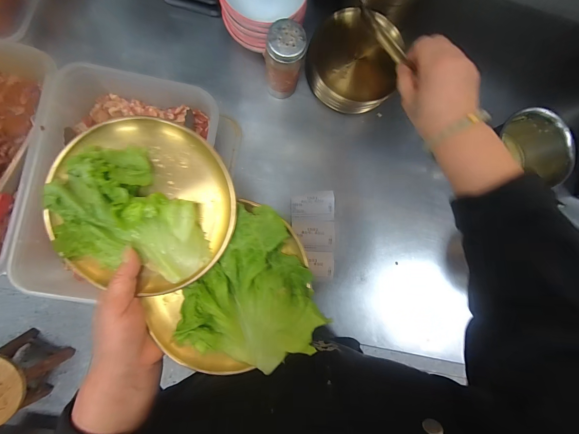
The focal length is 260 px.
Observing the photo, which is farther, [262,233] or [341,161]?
[341,161]

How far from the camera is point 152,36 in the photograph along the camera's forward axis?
0.472m

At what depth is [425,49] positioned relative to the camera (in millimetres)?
279

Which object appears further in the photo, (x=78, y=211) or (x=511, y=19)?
(x=511, y=19)

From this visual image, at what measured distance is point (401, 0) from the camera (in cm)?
48.1

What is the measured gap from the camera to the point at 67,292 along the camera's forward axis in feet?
1.173

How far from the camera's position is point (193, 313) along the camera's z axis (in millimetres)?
256

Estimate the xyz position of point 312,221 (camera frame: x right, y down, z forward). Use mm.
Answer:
(42, 9, 473)

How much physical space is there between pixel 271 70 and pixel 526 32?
56.9 centimetres

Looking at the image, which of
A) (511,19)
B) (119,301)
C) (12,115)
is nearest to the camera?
(119,301)

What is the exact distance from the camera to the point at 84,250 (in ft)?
0.797

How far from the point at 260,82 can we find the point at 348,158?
21.5 centimetres

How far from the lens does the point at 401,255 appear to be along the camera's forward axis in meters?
0.502

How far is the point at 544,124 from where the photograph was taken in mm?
458

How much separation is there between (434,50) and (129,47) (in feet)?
1.585

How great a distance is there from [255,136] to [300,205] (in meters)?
0.150

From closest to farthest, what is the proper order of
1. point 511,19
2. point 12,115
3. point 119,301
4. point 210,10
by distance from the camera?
point 119,301, point 12,115, point 210,10, point 511,19

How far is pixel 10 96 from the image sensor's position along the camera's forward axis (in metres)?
0.404

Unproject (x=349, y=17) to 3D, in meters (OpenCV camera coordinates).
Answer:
(0.093, -0.311, 0.409)

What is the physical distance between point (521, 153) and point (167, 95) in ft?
2.135

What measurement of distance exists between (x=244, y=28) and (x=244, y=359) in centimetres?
46.5

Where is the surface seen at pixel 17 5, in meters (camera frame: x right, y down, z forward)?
(-0.433, -0.337, 0.419)

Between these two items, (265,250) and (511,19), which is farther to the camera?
(511,19)
